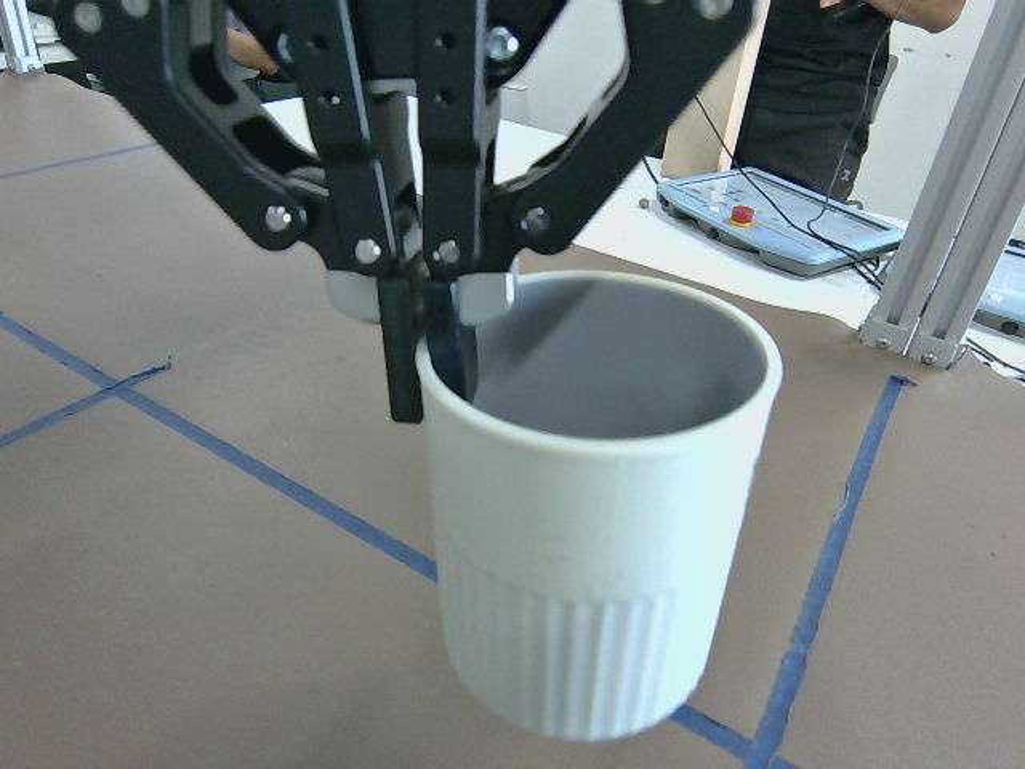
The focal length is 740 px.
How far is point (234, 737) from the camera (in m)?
0.276
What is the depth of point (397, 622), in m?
0.326
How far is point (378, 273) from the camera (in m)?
0.158
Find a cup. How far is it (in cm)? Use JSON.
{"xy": [593, 473], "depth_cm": 15.0}
